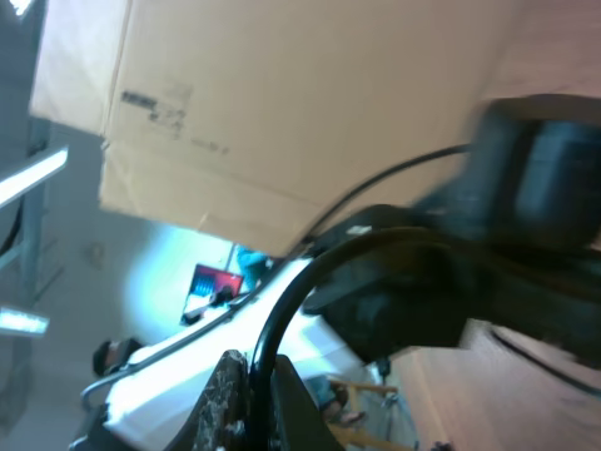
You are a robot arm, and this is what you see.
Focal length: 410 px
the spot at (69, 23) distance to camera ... 0.712m
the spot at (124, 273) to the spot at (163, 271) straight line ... 0.398m
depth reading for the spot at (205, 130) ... 0.789m
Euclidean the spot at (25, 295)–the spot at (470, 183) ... 4.439m
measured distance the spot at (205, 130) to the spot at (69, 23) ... 0.315m
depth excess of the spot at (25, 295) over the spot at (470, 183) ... 3.454m
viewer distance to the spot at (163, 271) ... 3.995m
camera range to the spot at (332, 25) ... 0.746m
